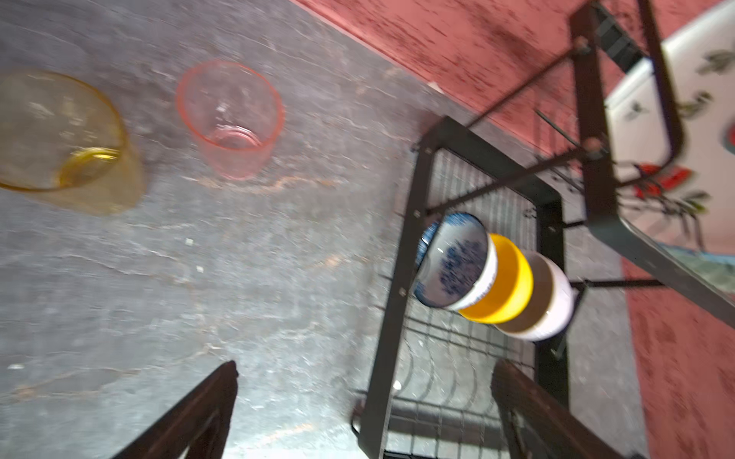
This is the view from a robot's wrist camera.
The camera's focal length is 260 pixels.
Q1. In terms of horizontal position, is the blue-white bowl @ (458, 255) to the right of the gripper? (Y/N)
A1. Y

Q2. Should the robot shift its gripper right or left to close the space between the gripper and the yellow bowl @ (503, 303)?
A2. right

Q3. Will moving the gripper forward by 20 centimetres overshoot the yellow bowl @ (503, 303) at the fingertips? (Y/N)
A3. Y

